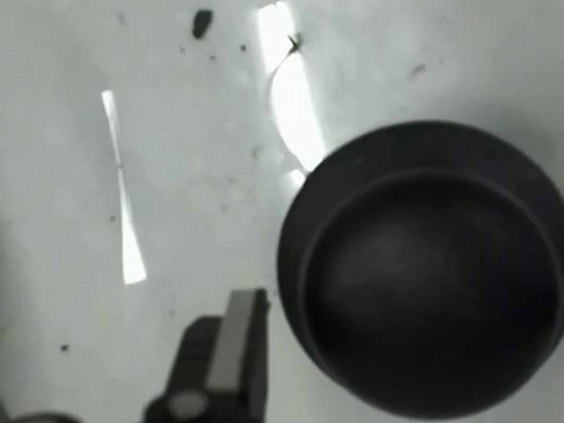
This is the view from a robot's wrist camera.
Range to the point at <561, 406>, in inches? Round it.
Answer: Approximately 8 in.
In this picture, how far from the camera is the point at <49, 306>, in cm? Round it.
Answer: Approximately 22 cm.
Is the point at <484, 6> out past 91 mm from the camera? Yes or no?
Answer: Yes.
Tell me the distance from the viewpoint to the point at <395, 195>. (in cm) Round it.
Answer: Approximately 15 cm.
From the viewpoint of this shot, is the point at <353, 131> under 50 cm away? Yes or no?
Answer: Yes.
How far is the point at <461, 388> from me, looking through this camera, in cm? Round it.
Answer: Approximately 15 cm.
